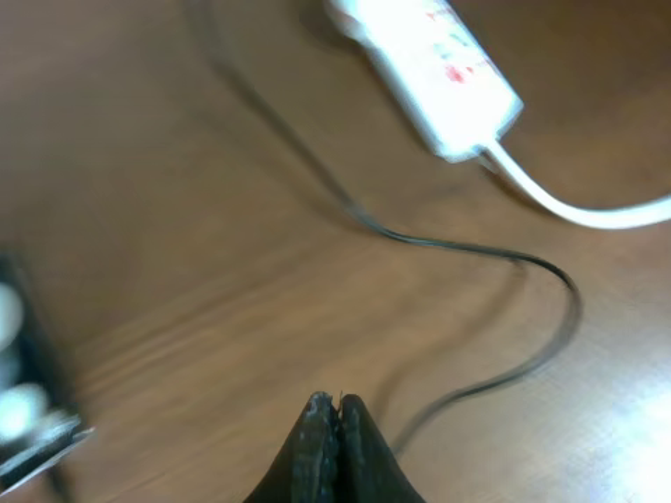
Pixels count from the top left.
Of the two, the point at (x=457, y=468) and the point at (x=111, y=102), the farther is the point at (x=111, y=102).
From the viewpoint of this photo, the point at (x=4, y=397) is 0.319 m away.
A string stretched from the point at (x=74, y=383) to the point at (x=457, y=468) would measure 0.268 m.
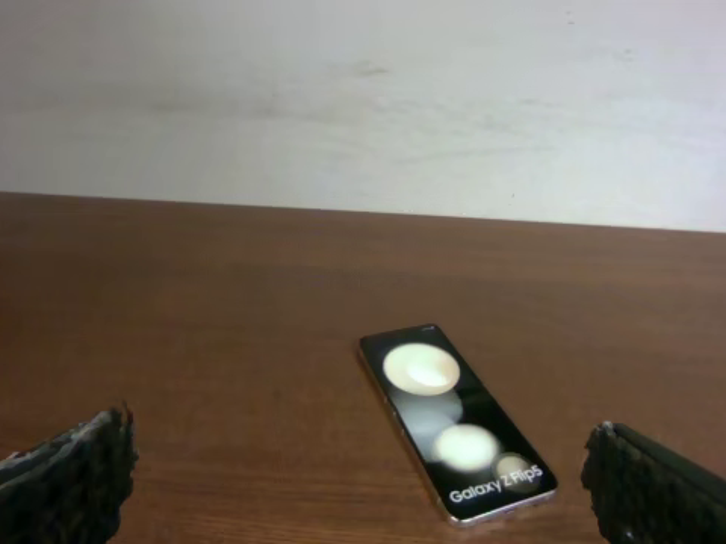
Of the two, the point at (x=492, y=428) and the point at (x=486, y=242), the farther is the point at (x=486, y=242).
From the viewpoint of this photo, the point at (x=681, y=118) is 0.538 m away.
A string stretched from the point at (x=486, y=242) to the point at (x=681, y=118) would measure 0.256 m.
